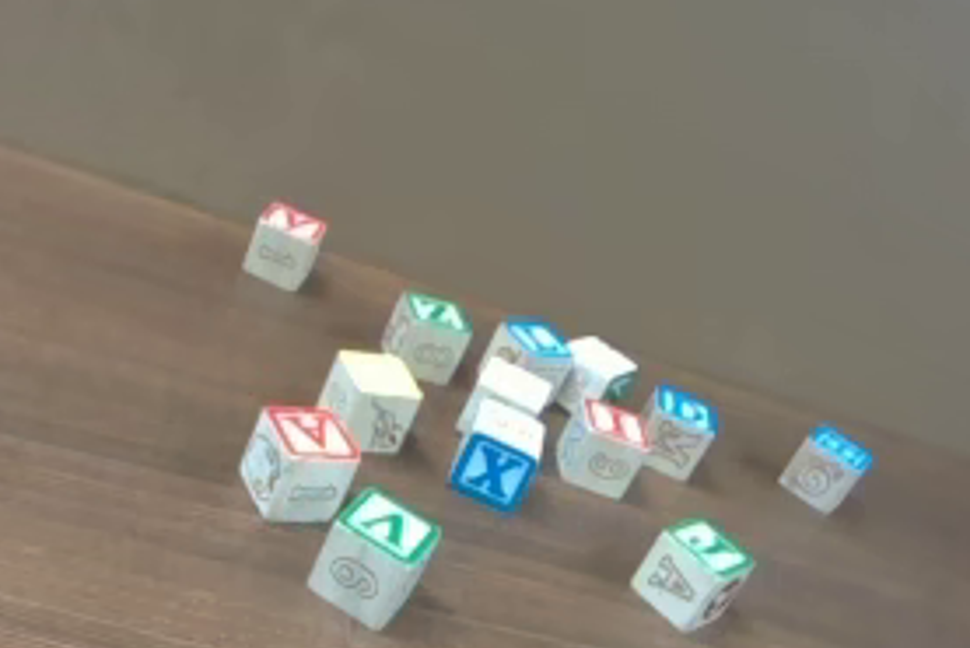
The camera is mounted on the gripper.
> Is the pixel column number of the green-faced cube @ (691, 572) higher than that of the image's centre column?
yes
> Cutting away the image from the bottom up, is the green-faced cube @ (691, 572) gone before the red-faced cube @ (607, 436)?
yes
